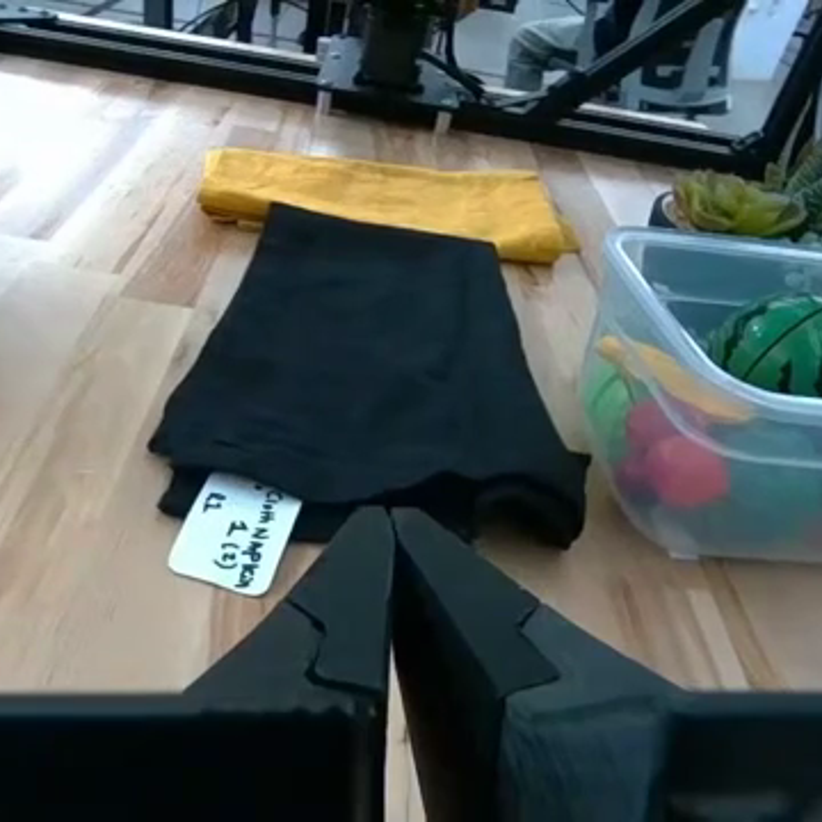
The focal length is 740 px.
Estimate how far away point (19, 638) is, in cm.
21.6
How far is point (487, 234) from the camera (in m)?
0.47
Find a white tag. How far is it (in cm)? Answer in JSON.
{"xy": [229, 544], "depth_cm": 25.2}
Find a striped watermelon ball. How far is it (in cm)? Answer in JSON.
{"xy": [798, 343], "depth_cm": 28.0}
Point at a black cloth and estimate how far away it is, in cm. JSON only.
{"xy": [357, 398], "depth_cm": 31.7}
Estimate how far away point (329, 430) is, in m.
0.30
